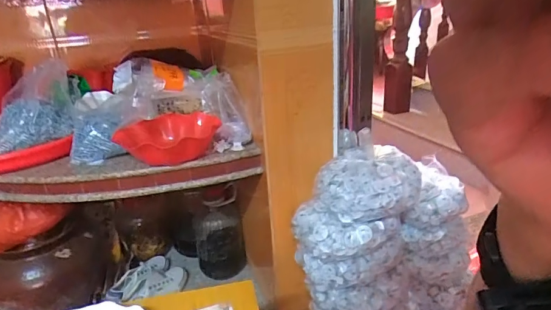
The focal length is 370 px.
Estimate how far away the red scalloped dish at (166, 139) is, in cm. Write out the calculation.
Edges: (111, 139), (216, 132)
True size ≈ 24.6 cm
Size in pixels = sqrt((216 - 111)^2 + (139 - 132)^2) = 105 px
Depth = focal length * true size / size in pixels = 370 * 24.6 / 105 = 86.7 cm
